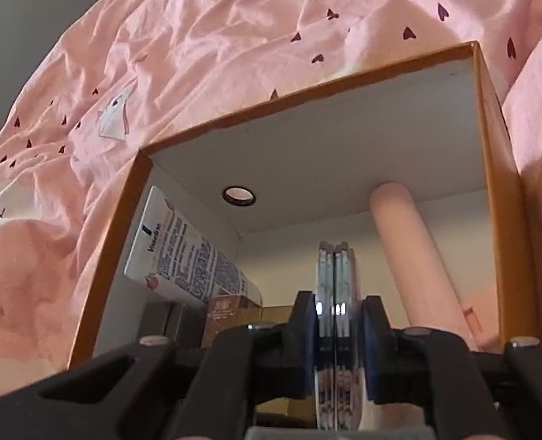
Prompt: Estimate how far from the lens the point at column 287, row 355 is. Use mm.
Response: 96 millimeters

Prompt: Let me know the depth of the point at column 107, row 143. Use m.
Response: 0.539 meters

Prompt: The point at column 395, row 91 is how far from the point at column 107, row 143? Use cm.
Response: 39.5 centimeters

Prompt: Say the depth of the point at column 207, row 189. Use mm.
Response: 337 millimeters

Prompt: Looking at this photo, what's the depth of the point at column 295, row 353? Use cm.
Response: 9.6 centimeters

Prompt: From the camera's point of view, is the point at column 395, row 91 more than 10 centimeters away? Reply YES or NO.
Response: YES

